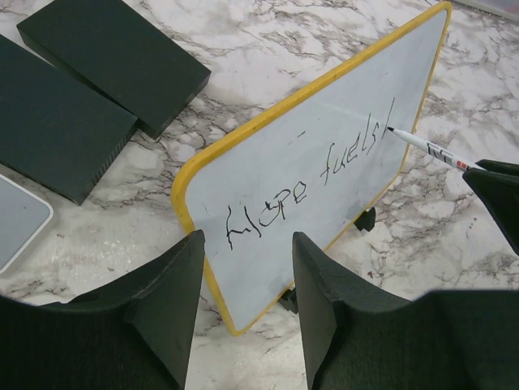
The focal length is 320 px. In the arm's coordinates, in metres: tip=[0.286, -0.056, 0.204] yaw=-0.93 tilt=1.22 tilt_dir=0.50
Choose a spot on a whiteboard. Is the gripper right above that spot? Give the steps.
Whiteboard: pixel (309, 164)
Spot straight below the gripper: (219, 256)
Gap right in the image ≈ 0.059 m
Gap up in the image ≈ 0.066 m
Image right, in the arm's axes = (cos(yaw), sin(yaw)) = (cos(-0.93), sin(-0.93)) = (0.598, -0.802)
Image up, in the arm's axes = (-sin(yaw), cos(yaw)) = (0.802, 0.598)
Move = gap right × image right + gap up × image up = 0.059 × (0.598, -0.802) + 0.066 × (0.802, 0.598) = (0.088, -0.008) m
New position = tip + move = (0.286, -0.056) + (0.088, -0.008) = (0.374, -0.064) m
Length of the move = √(0.088² + (-0.008)²) = 0.088 m
Lined up (within 0.02 m)? 0.088 ≥ 0.02, so no
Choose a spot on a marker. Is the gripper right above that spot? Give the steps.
Marker: pixel (422, 144)
Spot straight below the gripper: (219, 256)
Gap right in the image ≈ 0.183 m
Gap up in the image ≈ 0.109 m
Image right, in the arm's axes = (cos(yaw), sin(yaw)) = (cos(-0.93), sin(-0.93)) = (0.598, -0.802)
Image up, in the arm's axes = (-sin(yaw), cos(yaw)) = (0.802, 0.598)
Move = gap right × image right + gap up × image up = 0.183 × (0.598, -0.802) + 0.109 × (0.802, 0.598) = (0.197, -0.082) m
New position = tip + move = (0.286, -0.056) + (0.197, -0.082) = (0.483, -0.138) m
Length of the move = √(0.197² + (-0.082)²) = 0.213 m
Lined up (within 0.02 m)? 0.213 ≥ 0.02, so no
